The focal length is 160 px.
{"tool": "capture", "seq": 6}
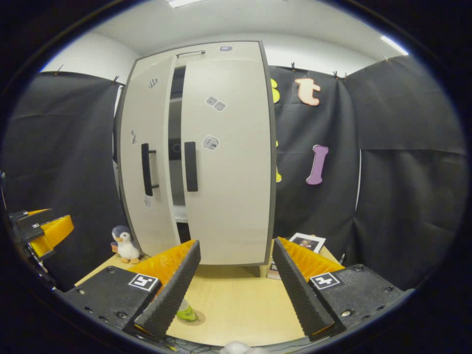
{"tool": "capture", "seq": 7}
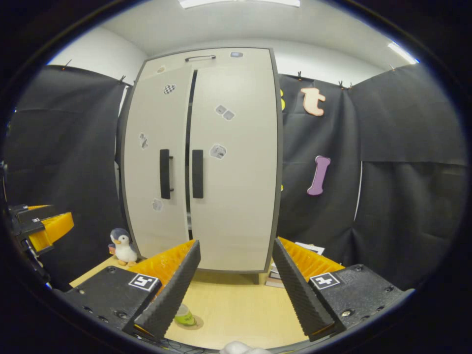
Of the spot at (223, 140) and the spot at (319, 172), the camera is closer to the spot at (223, 140).
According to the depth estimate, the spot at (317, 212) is 978 mm from the camera.
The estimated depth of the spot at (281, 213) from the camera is 993 mm.
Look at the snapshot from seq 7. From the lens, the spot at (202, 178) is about 388 mm away.
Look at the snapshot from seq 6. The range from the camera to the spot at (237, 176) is 415 mm.
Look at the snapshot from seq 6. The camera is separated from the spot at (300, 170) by 964 mm.
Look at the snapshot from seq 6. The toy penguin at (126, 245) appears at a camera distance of 533 mm.
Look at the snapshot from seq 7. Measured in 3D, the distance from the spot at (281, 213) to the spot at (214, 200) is 719 mm.
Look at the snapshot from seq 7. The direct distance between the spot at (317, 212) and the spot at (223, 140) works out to 923 mm.
